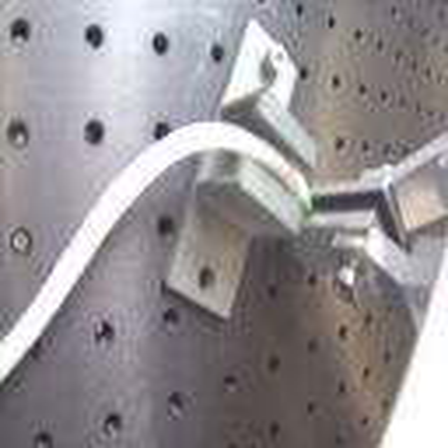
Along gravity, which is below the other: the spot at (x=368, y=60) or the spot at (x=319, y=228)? the spot at (x=368, y=60)
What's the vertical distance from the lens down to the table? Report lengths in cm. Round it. approx. 11 centimeters
